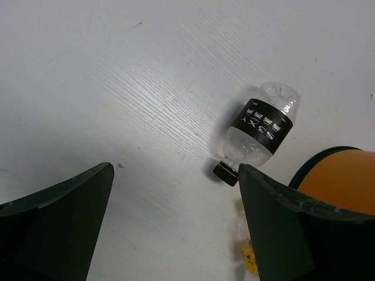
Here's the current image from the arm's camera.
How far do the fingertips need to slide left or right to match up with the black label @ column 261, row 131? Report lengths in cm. right by 9.1
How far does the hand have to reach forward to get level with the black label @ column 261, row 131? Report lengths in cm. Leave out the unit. 9.0
